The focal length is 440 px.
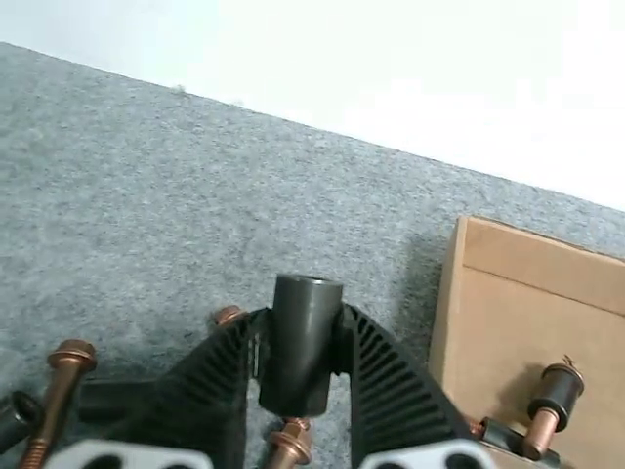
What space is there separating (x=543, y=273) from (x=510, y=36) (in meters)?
0.19

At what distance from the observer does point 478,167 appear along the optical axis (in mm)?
429

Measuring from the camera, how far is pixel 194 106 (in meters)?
0.43

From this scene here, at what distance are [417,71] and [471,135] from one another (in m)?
0.08

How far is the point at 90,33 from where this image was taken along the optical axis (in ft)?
1.43

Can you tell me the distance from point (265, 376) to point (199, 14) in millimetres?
380

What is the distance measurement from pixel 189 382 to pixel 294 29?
0.37 metres

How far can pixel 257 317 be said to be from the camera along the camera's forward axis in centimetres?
12.1

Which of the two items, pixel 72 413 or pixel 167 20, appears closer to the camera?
pixel 72 413

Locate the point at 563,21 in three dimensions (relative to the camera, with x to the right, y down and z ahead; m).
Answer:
(0.186, -0.165, 0.341)

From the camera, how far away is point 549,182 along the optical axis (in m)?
0.42

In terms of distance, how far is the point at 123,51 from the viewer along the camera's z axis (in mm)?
440

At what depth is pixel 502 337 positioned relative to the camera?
26.7cm

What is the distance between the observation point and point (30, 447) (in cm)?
17.2

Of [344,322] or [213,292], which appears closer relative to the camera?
[344,322]

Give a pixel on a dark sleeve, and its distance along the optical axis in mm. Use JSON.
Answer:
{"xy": [300, 343], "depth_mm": 120}

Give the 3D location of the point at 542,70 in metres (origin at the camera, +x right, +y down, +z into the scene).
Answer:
(0.181, -0.136, 0.365)

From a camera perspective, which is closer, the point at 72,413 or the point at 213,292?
the point at 72,413
